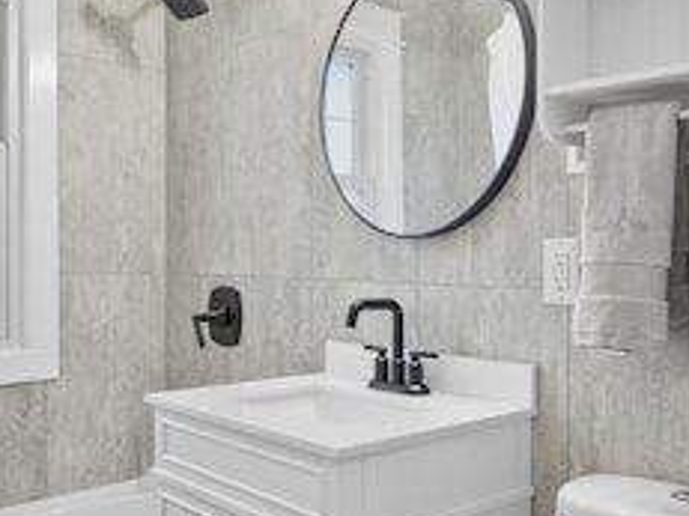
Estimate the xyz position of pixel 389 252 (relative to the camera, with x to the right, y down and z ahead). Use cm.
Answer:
(11, -2, 194)

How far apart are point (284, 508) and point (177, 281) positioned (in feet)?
4.83

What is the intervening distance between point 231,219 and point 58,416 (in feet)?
2.69

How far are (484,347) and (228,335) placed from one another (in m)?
0.97

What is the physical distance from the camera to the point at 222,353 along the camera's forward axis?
2519 mm

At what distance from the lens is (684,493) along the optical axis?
1.30 metres

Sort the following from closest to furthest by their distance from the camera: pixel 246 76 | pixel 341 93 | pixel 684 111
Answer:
pixel 684 111
pixel 341 93
pixel 246 76

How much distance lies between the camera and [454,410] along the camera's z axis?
1588 millimetres

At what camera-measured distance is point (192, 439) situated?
65.3 inches

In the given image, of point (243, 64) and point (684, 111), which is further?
point (243, 64)

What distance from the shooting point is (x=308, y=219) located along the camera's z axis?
219 centimetres

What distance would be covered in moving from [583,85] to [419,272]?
0.64m

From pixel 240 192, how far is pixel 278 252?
0.28m

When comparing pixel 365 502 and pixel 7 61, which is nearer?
pixel 365 502

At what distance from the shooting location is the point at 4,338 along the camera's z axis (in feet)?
8.33

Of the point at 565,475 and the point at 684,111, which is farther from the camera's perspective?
the point at 565,475

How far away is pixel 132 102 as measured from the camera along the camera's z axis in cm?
275

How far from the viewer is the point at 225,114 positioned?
8.31 feet

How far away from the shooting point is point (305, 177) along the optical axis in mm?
2206

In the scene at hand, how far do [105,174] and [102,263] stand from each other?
291 millimetres

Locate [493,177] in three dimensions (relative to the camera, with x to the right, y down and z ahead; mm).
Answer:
(306, -165, 1655)

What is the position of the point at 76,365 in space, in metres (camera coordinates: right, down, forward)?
(-0.84, 0.34, 2.64)

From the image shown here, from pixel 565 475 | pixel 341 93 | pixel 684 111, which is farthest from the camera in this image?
pixel 341 93
